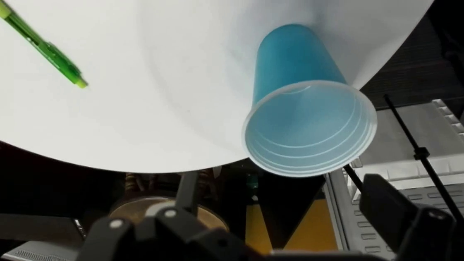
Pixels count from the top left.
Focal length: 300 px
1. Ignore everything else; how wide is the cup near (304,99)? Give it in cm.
8.1 cm
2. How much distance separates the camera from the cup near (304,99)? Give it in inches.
11.0 in
